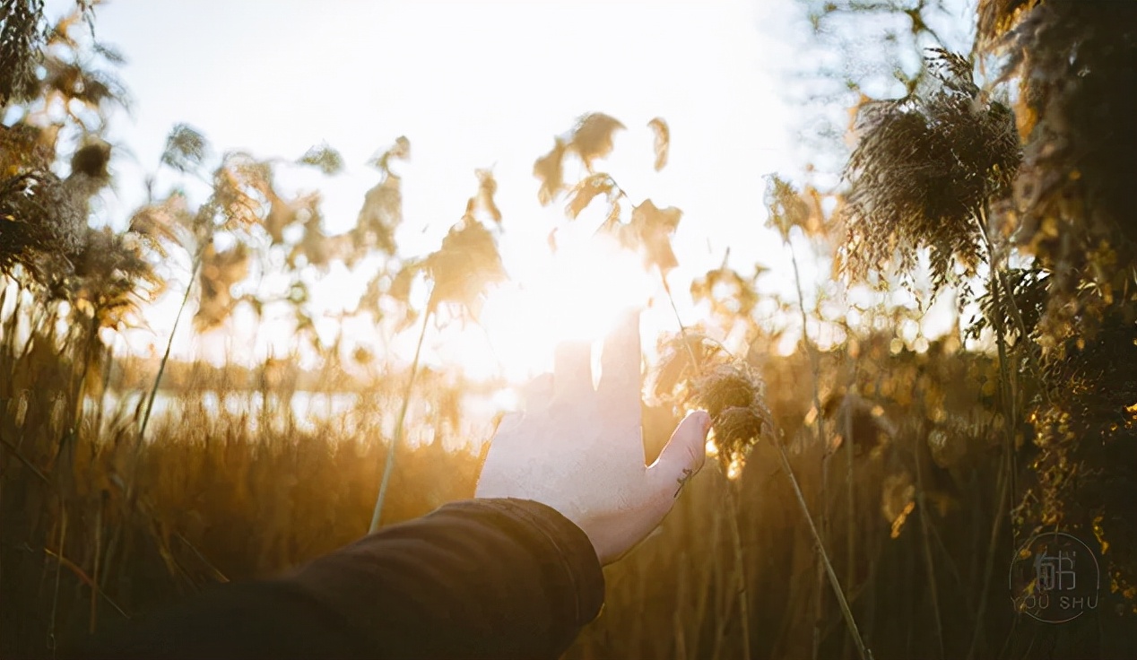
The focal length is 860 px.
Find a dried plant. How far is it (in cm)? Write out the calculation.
Position in the image: (927, 176)
Endpoints: (883, 271), (970, 66)
Size in pixels = sqrt((970 - 883)^2 + (271 - 66)^2) = 223 px
True size: about 24.0 cm
Distance = focal length * true size / size in pixels = 860 * 24.0 / 223 = 92.6 cm
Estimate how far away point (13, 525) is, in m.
1.116
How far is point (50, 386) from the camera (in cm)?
116.3
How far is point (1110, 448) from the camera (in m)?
0.785
